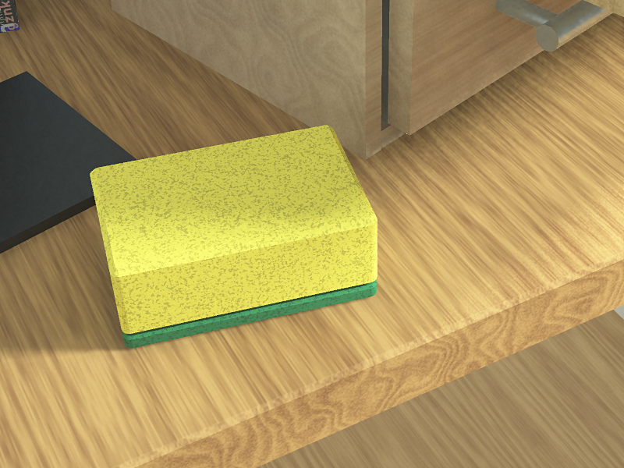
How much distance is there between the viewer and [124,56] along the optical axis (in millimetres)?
526

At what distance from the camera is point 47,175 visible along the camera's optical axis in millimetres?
453

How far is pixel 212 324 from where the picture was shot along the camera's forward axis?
389mm

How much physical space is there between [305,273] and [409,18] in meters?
0.107

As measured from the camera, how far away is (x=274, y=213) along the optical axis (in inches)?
15.06

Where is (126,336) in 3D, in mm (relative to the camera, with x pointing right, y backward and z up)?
(-62, -384, -35)

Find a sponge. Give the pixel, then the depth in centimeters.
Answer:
[235, 234], 37.5 centimeters

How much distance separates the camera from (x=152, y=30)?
0.539 metres

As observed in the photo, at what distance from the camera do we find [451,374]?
40.6 cm

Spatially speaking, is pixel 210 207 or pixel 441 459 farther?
pixel 441 459

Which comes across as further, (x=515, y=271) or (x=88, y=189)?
(x=88, y=189)

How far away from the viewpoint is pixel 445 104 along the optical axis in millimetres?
463

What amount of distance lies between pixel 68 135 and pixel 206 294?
5.10 inches

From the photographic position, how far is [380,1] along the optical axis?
420 mm

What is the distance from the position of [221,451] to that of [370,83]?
0.510ft

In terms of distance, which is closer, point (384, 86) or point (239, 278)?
point (239, 278)

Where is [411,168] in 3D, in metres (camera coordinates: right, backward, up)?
(0.040, -0.457, 0.026)

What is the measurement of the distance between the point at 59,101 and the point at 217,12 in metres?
0.078
